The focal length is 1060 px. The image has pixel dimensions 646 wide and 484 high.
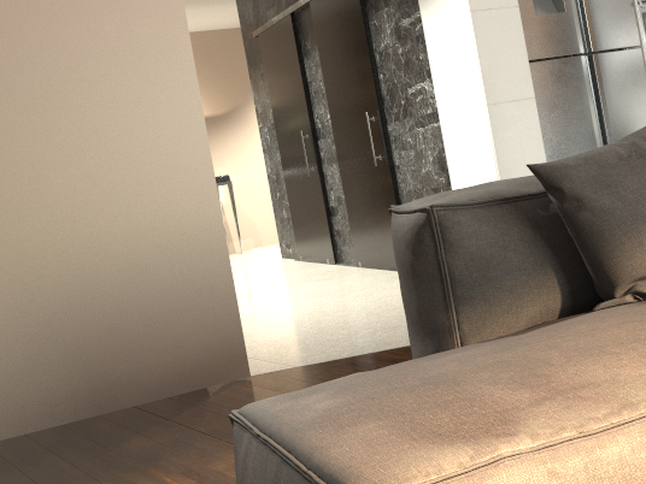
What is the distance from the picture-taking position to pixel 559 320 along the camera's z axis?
6.93 feet

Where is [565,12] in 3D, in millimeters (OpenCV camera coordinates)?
(1365, -1292, 5793)

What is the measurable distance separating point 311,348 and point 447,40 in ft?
6.64

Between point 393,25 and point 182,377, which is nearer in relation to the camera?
point 182,377

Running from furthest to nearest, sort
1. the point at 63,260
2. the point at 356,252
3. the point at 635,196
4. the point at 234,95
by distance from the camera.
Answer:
the point at 234,95 > the point at 356,252 > the point at 63,260 > the point at 635,196

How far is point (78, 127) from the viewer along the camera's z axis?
4253 millimetres

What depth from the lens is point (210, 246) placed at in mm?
4411

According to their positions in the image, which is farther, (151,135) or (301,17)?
(301,17)

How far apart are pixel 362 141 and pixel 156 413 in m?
3.59

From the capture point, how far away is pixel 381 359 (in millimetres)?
4258

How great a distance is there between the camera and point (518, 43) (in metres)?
5.65

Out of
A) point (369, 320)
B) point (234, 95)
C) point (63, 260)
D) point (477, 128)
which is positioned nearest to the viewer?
point (63, 260)

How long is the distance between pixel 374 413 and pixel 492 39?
421cm

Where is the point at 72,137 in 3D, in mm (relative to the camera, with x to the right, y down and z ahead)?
(-959, -410, 4245)

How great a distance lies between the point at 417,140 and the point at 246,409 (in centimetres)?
466

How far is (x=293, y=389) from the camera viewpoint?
13.2 feet

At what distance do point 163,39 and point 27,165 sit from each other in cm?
72

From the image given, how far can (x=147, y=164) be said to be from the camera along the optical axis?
4.33m

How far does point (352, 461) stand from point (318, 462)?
0.07 meters

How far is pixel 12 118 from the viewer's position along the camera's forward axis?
4181mm

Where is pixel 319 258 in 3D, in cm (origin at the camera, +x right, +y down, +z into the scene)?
(-2, 13, 880)

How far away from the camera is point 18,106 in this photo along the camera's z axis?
4.19 metres

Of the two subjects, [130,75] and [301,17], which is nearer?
[130,75]
